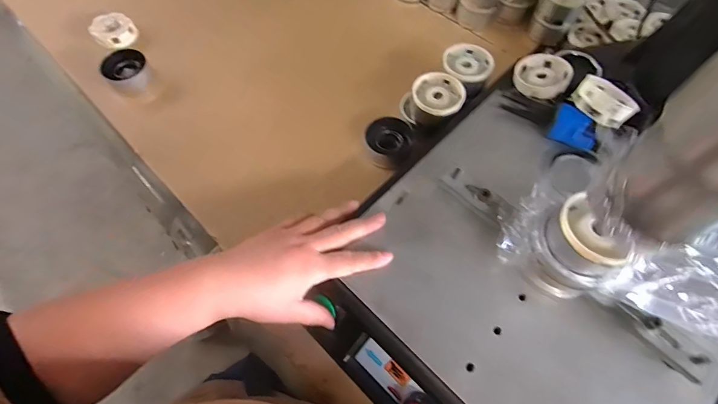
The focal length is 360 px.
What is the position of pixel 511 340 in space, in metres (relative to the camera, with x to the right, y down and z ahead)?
(0.149, 0.135, 0.355)

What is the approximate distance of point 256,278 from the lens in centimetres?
33.1

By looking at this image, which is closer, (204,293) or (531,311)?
(204,293)

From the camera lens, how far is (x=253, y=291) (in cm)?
32.8

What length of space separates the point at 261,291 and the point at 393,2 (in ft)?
2.051

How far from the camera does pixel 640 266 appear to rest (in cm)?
35.2

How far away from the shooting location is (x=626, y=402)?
33.7cm

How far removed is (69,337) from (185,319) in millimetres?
78

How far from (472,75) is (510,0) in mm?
250

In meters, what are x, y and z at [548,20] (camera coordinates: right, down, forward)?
(0.316, -0.303, 0.606)

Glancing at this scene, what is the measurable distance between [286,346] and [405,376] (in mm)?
133

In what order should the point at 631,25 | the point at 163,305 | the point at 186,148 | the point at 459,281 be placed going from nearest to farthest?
the point at 163,305, the point at 459,281, the point at 186,148, the point at 631,25

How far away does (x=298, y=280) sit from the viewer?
34.2 centimetres

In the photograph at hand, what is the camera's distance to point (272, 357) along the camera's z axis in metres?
0.411

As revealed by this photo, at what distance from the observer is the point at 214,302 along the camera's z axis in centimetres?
31.8

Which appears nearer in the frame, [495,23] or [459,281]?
[459,281]

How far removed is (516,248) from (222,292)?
283mm

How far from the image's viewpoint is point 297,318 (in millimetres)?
355

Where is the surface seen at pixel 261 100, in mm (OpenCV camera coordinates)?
(-180, -189, 677)

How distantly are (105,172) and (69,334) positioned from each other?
1.324 metres

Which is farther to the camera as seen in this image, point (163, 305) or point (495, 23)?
point (495, 23)

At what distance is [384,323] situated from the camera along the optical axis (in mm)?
358

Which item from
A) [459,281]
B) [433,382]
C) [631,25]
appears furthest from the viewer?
[631,25]
